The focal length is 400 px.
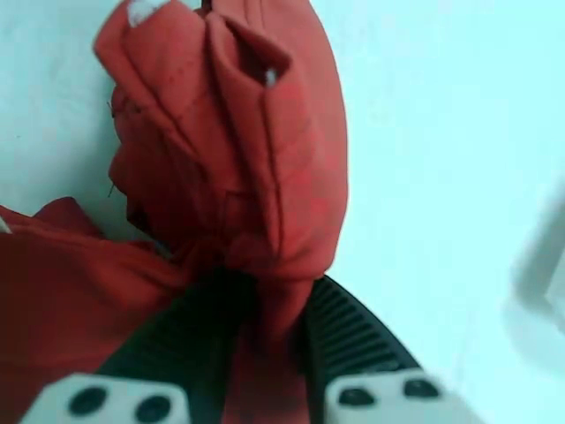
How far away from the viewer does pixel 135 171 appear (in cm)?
13.5

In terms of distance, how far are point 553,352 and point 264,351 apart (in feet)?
0.432

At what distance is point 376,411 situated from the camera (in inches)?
2.82

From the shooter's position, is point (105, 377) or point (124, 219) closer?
point (105, 377)

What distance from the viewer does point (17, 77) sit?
0.163 metres

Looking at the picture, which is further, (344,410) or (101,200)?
(101,200)

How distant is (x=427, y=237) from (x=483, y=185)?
0.103 ft

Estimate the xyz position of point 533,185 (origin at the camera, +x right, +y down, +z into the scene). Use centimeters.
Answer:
(10.7, -0.9, 16.8)

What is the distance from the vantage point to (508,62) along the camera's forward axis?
0.167m

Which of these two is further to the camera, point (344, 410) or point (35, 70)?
point (35, 70)

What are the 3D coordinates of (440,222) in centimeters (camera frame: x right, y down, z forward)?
(6.8, 0.6, 16.7)

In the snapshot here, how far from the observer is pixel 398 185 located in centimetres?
16.7

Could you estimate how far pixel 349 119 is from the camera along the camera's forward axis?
0.545 feet

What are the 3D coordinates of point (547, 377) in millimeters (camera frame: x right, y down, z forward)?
(115, 72, 169)

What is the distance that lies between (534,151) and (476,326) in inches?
3.02

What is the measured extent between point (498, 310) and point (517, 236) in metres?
0.032

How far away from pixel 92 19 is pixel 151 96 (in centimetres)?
9.5

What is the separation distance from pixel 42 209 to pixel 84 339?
0.056m

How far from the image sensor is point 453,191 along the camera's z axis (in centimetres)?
16.7

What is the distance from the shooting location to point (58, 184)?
0.537ft

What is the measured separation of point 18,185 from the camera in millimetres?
164
